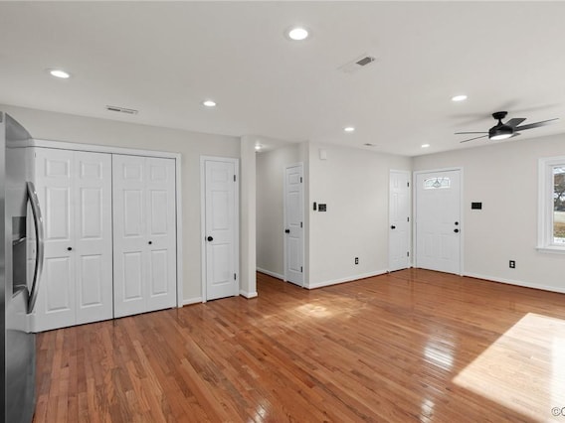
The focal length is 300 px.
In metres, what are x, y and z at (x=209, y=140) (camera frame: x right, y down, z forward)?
(-1.12, -1.09, 4.69)

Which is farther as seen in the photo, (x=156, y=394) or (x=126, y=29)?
(x=156, y=394)

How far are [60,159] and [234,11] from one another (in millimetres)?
3067

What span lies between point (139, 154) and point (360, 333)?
3.61 m

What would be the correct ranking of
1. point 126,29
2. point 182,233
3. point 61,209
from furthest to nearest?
point 182,233 > point 61,209 > point 126,29

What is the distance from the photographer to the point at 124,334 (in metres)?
3.52

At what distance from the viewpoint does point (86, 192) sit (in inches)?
150

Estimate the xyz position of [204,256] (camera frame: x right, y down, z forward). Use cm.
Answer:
(-118, 69, 464)

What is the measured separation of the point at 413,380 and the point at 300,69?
8.94 ft

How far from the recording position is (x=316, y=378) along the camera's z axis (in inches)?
98.4

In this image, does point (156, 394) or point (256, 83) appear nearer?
point (156, 394)

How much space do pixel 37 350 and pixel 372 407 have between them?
3.27 metres

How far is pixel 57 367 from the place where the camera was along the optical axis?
279 centimetres

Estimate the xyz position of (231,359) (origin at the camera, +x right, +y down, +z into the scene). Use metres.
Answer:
(-0.48, 1.39, 2.85)

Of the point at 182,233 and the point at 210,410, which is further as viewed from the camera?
the point at 182,233

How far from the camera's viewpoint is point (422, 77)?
2642 mm

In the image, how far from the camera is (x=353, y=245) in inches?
230

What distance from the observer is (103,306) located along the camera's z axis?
395 centimetres

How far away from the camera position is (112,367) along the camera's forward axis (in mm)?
2768

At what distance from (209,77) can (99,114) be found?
6.32ft

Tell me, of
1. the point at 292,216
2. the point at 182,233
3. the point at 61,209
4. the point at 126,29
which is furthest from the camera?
the point at 292,216

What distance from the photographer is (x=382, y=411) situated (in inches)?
81.8

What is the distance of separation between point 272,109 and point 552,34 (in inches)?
99.0
